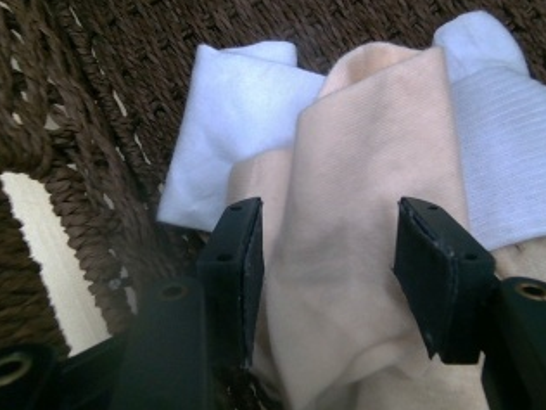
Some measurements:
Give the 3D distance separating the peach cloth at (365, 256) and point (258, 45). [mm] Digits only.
115
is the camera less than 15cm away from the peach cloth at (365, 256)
Yes.
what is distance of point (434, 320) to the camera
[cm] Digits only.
7.5
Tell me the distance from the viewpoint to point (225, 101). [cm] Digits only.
16.0
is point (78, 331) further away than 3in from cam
Yes.
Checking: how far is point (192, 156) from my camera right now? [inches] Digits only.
6.1
